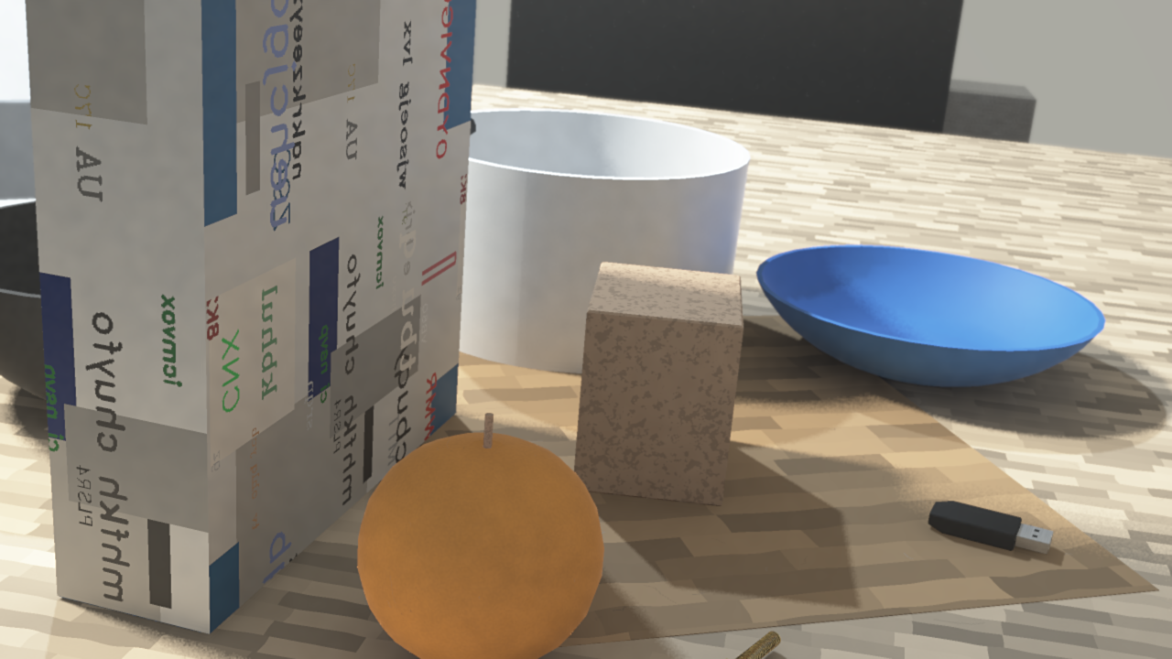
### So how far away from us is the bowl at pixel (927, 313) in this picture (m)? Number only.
0.755

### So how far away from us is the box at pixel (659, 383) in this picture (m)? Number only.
0.510

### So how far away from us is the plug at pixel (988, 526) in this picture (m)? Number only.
0.509

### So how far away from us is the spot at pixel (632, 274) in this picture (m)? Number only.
0.553

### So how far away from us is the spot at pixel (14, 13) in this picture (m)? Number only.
1.828

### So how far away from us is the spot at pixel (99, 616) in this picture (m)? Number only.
0.420

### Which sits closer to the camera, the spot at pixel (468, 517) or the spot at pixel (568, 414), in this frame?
spot at pixel (468, 517)

